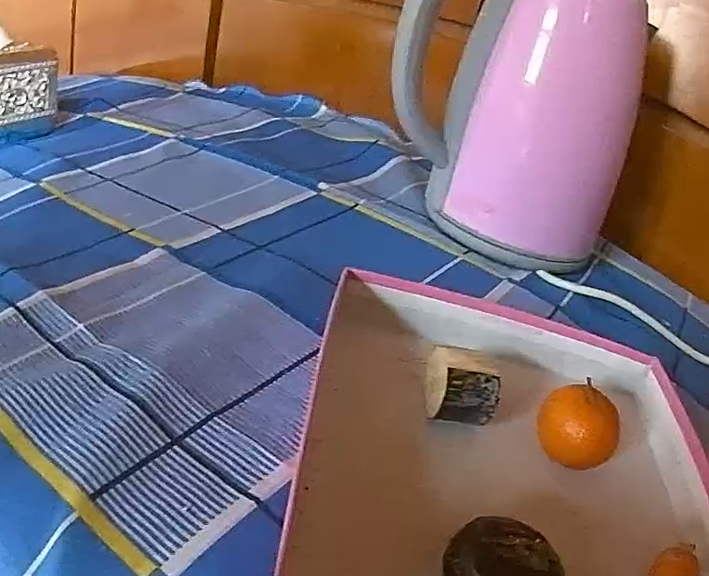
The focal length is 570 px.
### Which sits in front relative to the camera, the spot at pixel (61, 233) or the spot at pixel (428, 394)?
the spot at pixel (428, 394)

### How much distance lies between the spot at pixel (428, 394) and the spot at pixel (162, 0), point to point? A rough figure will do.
0.81 m

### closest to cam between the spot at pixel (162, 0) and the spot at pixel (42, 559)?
the spot at pixel (42, 559)

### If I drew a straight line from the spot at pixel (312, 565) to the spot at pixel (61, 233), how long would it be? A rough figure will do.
0.29 m

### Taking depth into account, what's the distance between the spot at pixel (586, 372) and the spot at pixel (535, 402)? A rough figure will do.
0.05 m

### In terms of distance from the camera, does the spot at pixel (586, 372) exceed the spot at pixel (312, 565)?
yes

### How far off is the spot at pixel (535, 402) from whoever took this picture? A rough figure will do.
0.28 m

